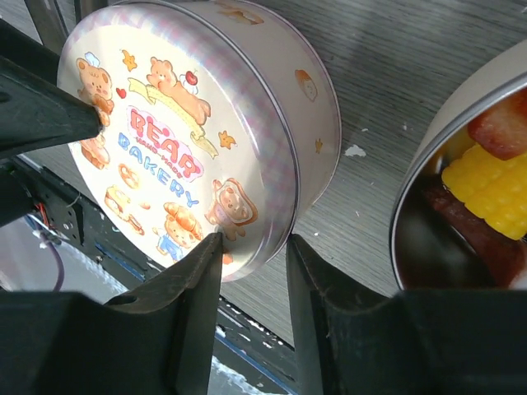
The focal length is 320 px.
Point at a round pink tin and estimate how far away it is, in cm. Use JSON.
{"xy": [212, 96], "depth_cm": 11.2}
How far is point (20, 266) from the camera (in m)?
0.627
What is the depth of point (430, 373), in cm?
2.9
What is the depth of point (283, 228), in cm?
13.3
